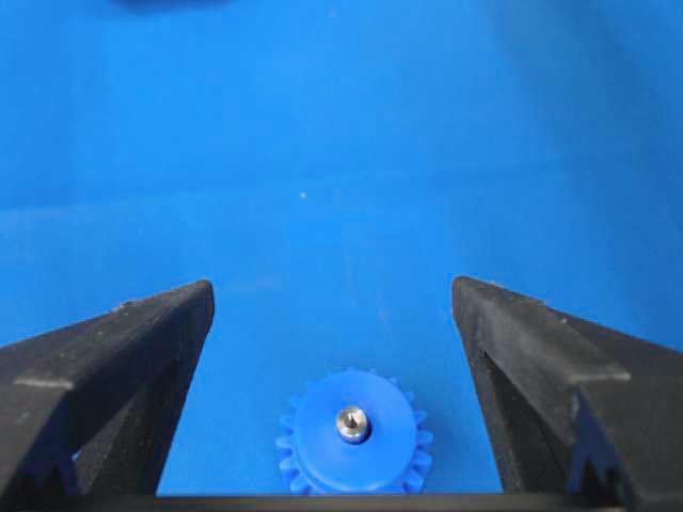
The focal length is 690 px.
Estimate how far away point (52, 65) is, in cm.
45.1
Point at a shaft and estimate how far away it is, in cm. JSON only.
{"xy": [352, 424], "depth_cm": 27.0}
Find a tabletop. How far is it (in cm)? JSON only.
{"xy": [320, 138], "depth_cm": 41.4}
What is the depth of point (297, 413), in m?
0.28
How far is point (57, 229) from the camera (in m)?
0.38
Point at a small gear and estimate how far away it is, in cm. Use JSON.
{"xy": [352, 449], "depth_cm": 26.7}
